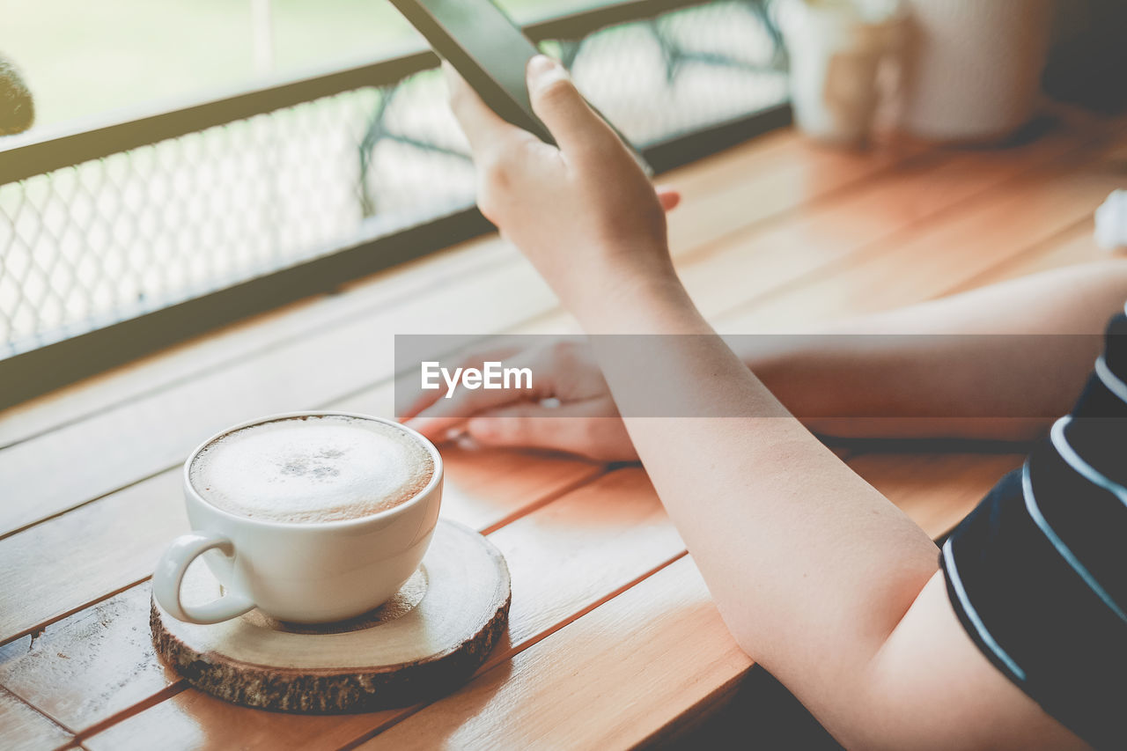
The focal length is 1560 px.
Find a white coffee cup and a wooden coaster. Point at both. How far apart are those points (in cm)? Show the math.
White coffee cup: pixel (298, 551), depth ≈ 63.7 cm
Wooden coaster: pixel (358, 645), depth ≈ 66.9 cm
Offset in the image plane ≈ 4.8 cm
Depth offset = 66.9 - 63.7 = 3.2 cm
Straight-line distance = √(offset in the image plane² + depth offset²) = √(4.8² + 3.2²) = 5.8 cm
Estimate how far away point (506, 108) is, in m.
0.799
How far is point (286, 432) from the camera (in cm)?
70.2
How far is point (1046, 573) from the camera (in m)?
0.584
